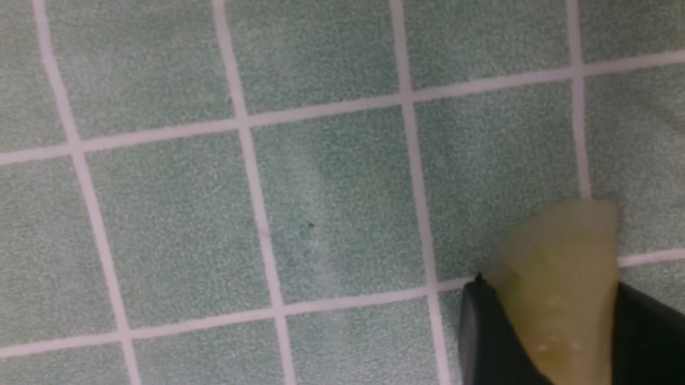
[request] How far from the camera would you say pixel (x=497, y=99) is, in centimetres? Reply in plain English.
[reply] Pixel (x=497, y=99) sits about 11.6cm away.
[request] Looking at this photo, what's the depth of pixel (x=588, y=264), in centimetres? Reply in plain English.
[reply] Somewhere near 10.8cm.
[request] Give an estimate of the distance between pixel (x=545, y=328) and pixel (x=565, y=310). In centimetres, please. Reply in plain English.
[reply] It comes to 0.6cm.
